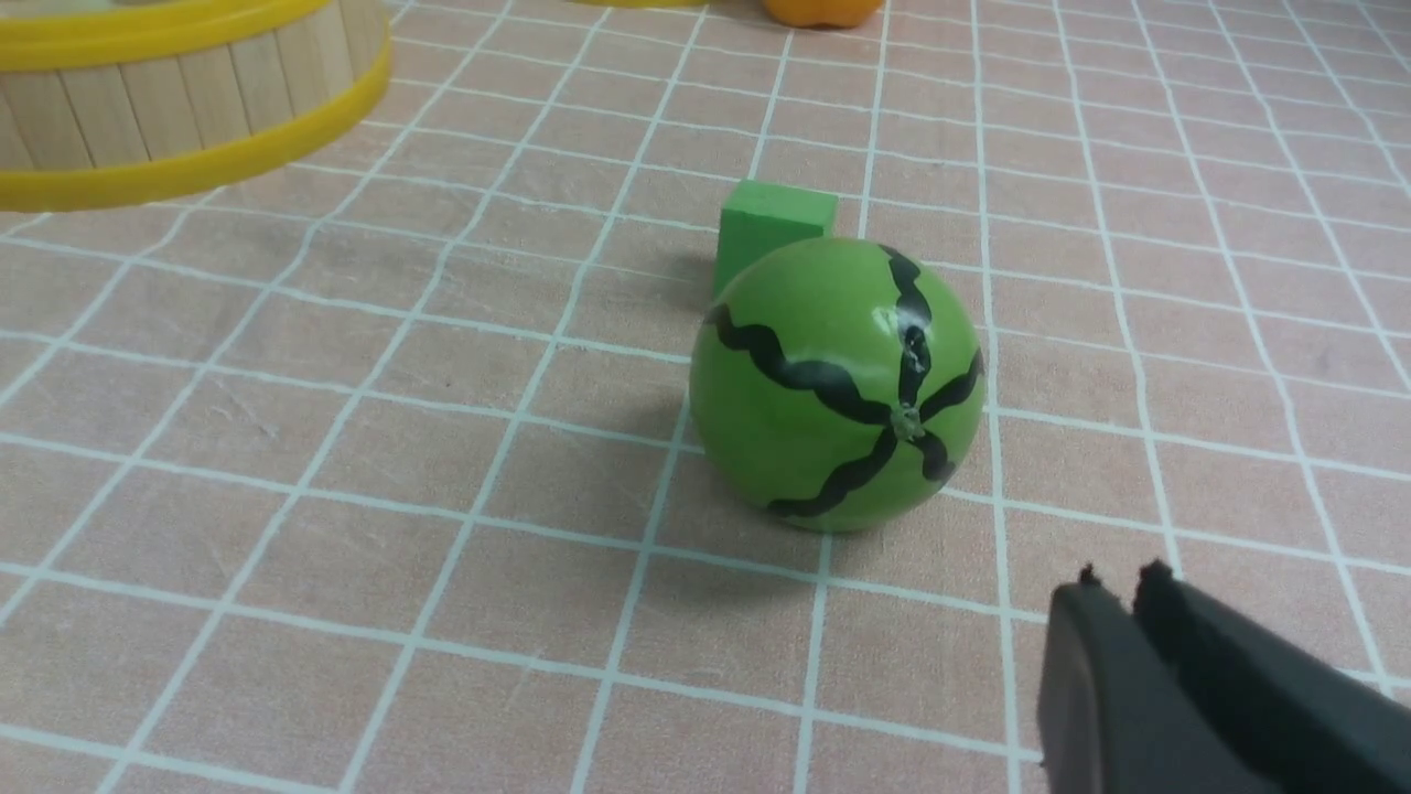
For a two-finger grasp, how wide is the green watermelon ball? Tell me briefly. 2.9 in wide.
